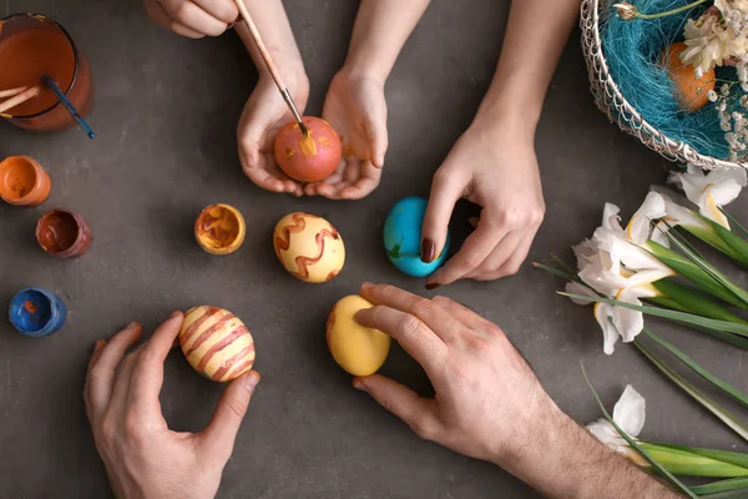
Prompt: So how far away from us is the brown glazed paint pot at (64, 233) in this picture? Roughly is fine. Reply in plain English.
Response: I'd estimate 24 inches.

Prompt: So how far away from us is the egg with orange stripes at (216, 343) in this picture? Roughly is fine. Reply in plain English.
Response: I'd estimate 23 inches.

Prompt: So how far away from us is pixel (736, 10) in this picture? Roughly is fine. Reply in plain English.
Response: I'd estimate 20 inches.

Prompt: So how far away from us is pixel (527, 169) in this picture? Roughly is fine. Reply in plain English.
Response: I'd estimate 24 inches.

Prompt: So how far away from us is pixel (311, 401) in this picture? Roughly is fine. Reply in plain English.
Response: I'd estimate 24 inches.

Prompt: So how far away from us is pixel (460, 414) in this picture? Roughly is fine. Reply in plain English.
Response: I'd estimate 22 inches.

